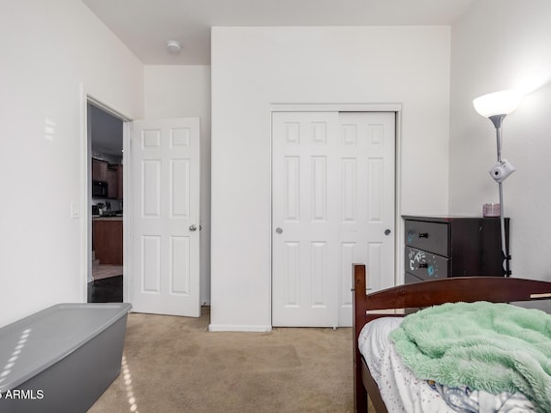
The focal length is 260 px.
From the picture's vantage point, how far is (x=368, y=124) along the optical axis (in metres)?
2.44

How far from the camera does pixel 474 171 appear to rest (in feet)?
6.49

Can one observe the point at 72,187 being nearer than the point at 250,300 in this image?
Yes

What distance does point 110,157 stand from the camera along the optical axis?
6.38 m

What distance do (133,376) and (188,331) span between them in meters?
0.66

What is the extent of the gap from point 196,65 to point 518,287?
3354 millimetres

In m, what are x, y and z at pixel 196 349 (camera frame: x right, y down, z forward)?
(-0.62, 1.12, 2.10)

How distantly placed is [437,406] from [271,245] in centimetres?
186

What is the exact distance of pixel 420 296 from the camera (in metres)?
1.12

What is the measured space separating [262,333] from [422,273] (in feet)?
4.62

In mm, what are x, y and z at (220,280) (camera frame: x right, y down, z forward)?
(-495, 666, 2414)

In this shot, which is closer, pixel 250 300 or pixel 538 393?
pixel 538 393

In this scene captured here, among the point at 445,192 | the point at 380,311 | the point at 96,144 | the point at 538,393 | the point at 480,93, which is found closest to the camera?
the point at 538,393

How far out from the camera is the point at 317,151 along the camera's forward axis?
2.42 metres

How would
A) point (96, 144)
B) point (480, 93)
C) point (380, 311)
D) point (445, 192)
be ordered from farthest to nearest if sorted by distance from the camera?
point (96, 144)
point (445, 192)
point (480, 93)
point (380, 311)

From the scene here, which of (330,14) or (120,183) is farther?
(120,183)

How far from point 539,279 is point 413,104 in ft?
5.32

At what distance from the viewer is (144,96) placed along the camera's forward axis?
305 centimetres

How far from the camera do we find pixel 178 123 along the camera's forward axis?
2.77 meters

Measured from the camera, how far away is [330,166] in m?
2.41

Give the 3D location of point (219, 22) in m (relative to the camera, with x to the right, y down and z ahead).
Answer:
(-0.49, -1.61, 2.33)

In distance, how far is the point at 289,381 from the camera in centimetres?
169

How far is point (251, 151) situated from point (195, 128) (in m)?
0.75
